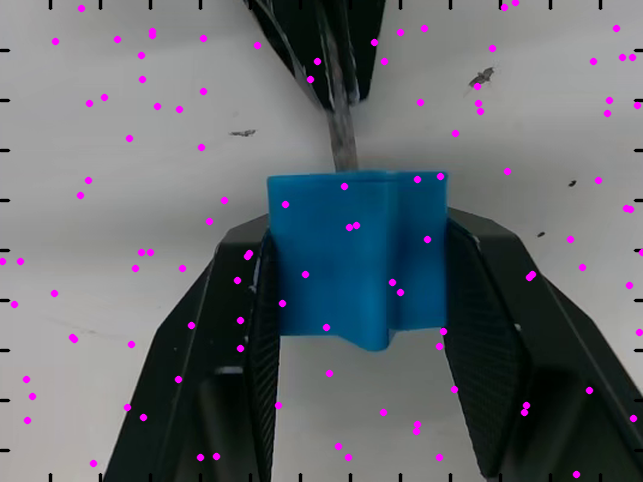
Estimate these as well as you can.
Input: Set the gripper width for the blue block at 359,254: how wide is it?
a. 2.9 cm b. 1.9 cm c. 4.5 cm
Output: a.
